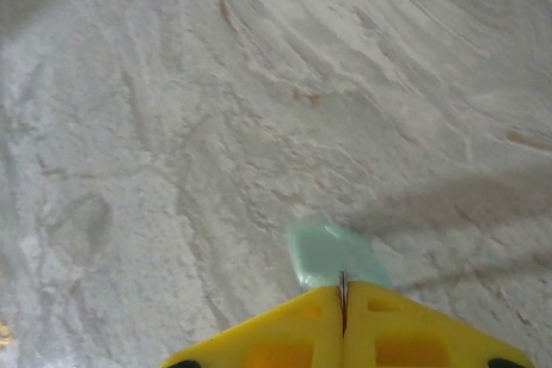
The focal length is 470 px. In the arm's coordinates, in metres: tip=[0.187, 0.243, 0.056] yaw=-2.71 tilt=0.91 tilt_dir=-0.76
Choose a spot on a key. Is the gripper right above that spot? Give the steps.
Key: at (343, 302)
Spot straight below the gripper: (407, 312)
Gap right in the image ≈ 0.005 m (measured in the arm's xy plane; from this camera angle, the point appears left of the landing spot)
Gap up in the image ≈ 0.001 m
Image right, in the arm's axes = (cos(yaw), sin(yaw)) = (cos(-2.71), sin(-2.71)) = (-0.908, -0.418)
Image up, in the arm's axes = (-sin(yaw), cos(yaw)) = (0.418, -0.908)
Move = gap right · image right + gap up · image up = 0.005 · (-0.908, -0.418) + 0.001 · (0.418, -0.908) = (-0.004, -0.003) m
Goal = tip + move = (0.187, 0.243) + (-0.004, -0.003) = (0.183, 0.240) m
Length of the move = √((-0.004)² + (-0.003)²) = 0.005 m
Lined up (within 0.02 m)? 0.005 < 0.02, so yes
